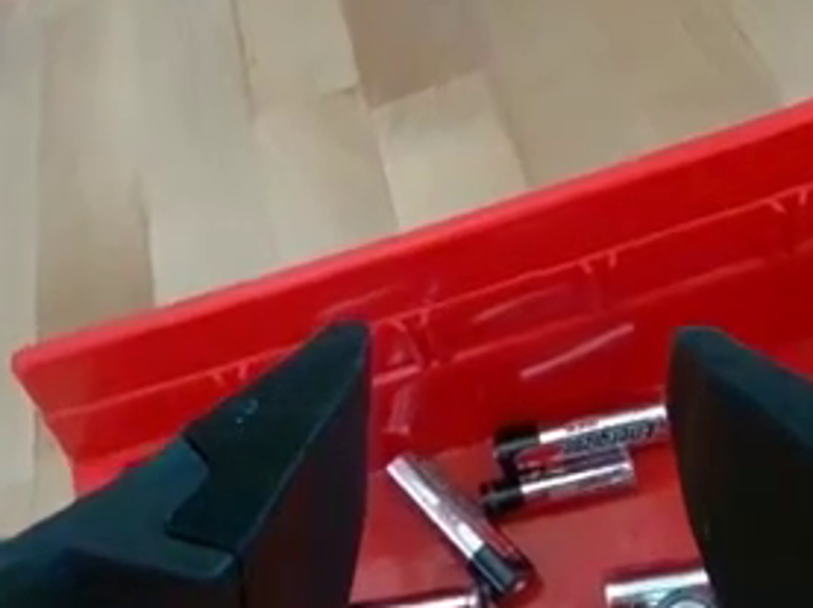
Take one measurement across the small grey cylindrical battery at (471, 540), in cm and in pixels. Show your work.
Actual size ≈ 5.0 cm
Opposite edges: (392, 461), (521, 590)
Size in pixels = sqrt((521 - 392)^2 + (590 - 461)^2) = 182 px
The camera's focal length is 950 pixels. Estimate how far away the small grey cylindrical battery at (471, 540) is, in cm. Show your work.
Depth = focal length * actual size / size in pixels = 950 * 5.0 / 182 = 26.1 cm
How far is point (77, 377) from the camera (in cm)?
22.3
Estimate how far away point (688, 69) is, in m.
0.35
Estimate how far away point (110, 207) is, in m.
0.38
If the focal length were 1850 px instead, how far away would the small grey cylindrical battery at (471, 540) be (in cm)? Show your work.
Depth = focal length * actual size / size in pixels = 1850 * 5.0 / 182 = 50.8 cm
